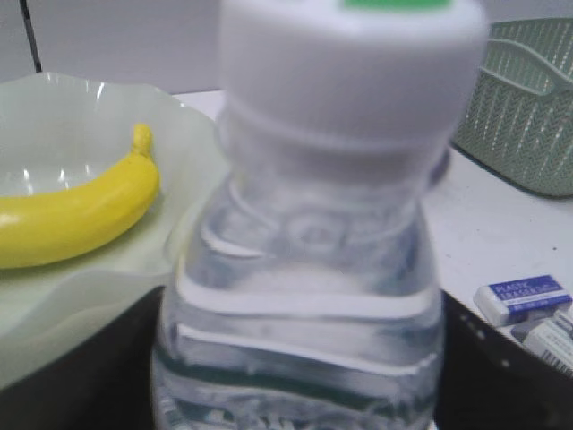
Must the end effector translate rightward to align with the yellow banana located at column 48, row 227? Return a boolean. False
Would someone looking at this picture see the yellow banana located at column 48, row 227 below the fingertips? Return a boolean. False
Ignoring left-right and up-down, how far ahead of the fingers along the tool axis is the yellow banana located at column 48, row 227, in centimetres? 9.9
